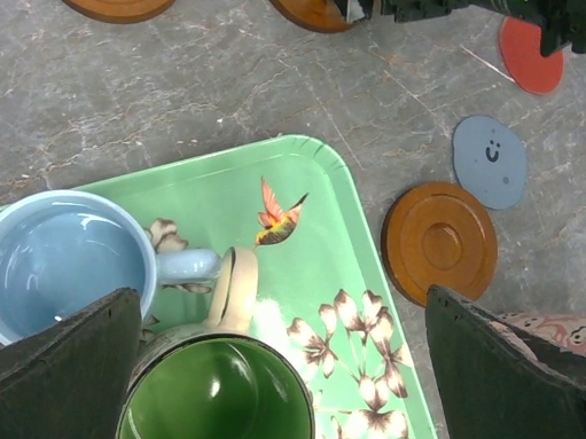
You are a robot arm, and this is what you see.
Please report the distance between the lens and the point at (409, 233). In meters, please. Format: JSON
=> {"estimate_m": 0.414}
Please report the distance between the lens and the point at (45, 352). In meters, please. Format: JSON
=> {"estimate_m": 0.092}
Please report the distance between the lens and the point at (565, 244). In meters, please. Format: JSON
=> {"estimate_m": 0.476}
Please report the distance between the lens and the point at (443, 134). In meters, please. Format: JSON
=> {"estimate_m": 0.450}
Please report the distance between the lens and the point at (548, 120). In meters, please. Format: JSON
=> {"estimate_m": 0.491}
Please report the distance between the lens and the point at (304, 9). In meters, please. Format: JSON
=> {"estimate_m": 0.414}
